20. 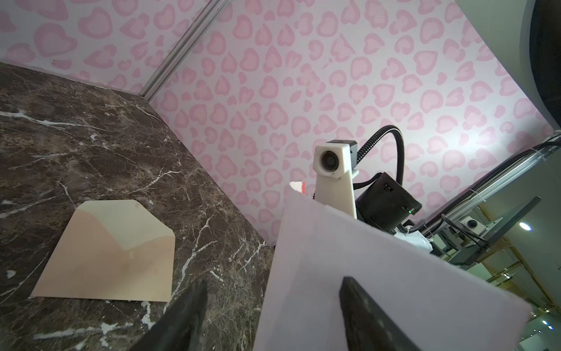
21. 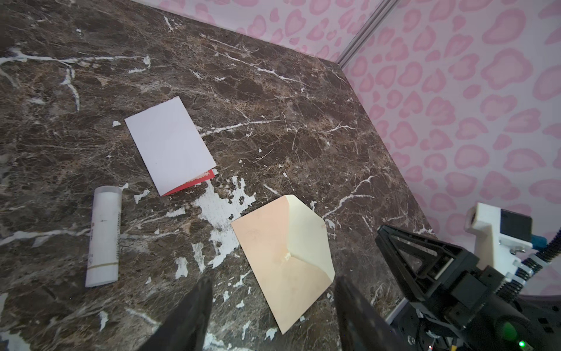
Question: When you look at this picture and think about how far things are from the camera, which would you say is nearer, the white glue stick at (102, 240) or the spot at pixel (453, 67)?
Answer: That would be the white glue stick at (102, 240).

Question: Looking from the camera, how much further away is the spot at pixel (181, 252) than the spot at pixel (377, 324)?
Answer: by 19.1 cm

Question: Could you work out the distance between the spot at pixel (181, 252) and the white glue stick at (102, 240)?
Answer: Close to 8.3 cm.

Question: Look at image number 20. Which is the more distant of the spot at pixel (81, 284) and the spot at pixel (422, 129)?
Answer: The spot at pixel (422, 129) lies farther out.

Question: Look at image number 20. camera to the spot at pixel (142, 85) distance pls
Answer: Its depth is about 69.1 cm.

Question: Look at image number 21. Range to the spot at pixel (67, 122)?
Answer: Somewhere near 25.5 cm.

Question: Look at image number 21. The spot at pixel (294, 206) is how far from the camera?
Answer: I'd say 36.1 cm.

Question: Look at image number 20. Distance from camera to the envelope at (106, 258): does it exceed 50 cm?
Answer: no

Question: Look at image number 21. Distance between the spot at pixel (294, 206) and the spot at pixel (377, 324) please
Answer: Straight line: 29.8 cm.

